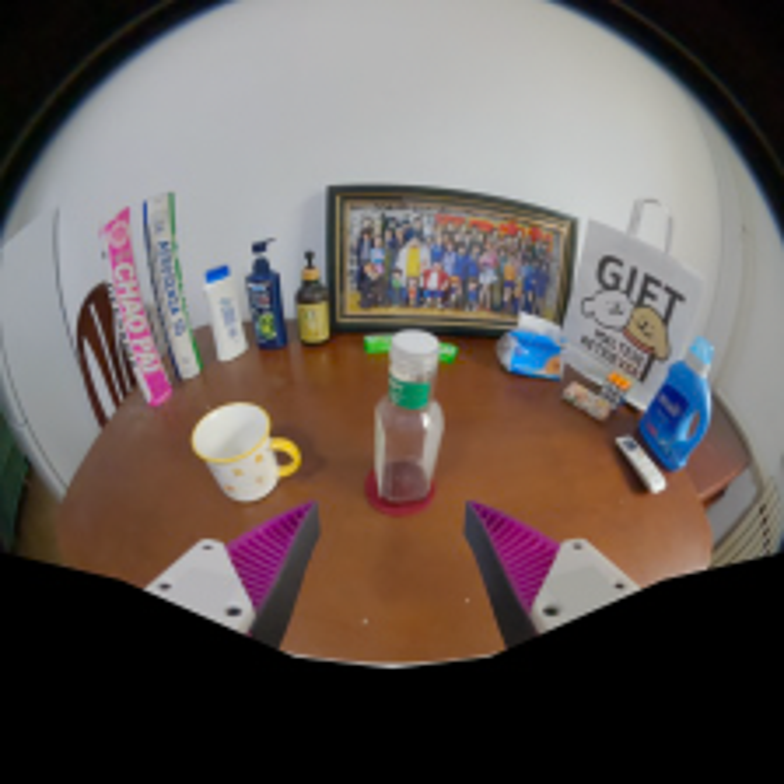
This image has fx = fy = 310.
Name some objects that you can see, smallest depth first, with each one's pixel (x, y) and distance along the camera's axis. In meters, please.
- white yellow mug: [236, 442], 0.365 m
- white gift bag: [631, 309], 0.465 m
- dark blue pump bottle: [264, 281], 0.540 m
- white bottle: [229, 337], 0.575 m
- blue tissue pack: [523, 351], 0.581 m
- framed group photo: [435, 260], 0.641 m

